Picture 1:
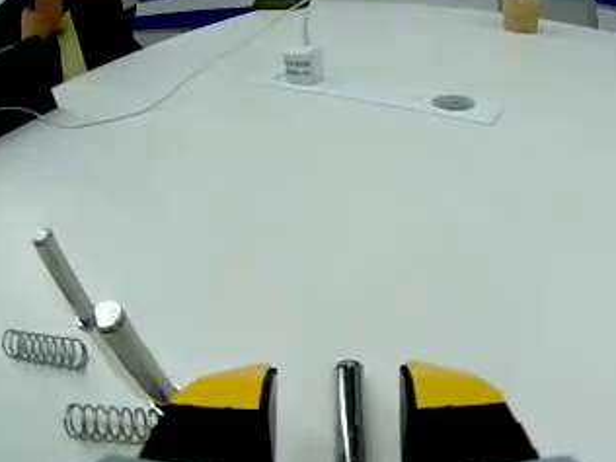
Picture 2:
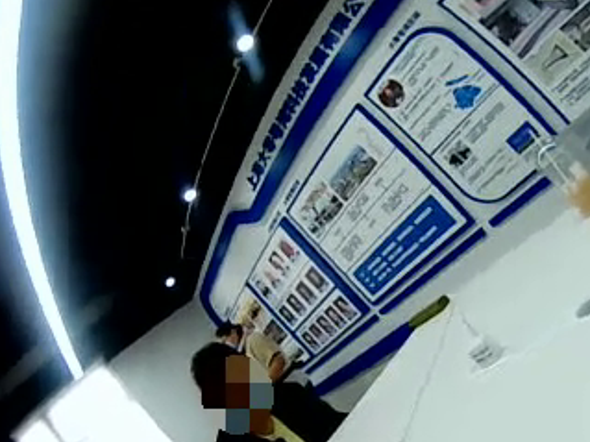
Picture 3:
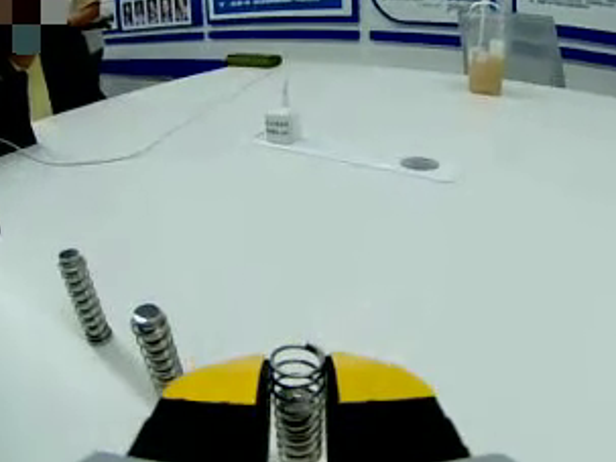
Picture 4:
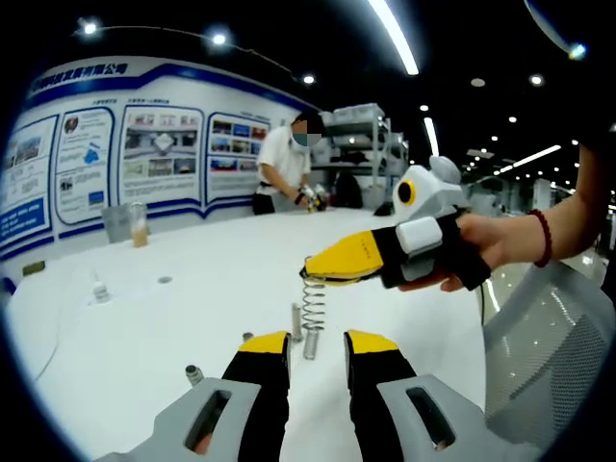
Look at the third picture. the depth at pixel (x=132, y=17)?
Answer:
~313.8 cm
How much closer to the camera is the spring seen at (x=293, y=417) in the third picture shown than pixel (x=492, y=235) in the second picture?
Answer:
207.1 cm
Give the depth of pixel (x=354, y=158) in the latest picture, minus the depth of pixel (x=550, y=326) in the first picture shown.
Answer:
207.2 cm
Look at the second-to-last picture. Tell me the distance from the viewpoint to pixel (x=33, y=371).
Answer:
~19.4 cm
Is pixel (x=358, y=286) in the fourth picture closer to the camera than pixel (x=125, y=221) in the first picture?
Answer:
nope
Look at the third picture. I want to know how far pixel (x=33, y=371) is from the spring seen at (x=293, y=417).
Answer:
~16.4 cm
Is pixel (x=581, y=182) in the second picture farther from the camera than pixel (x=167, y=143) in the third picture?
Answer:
yep
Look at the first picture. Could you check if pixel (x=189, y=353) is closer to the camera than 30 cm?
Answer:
yep
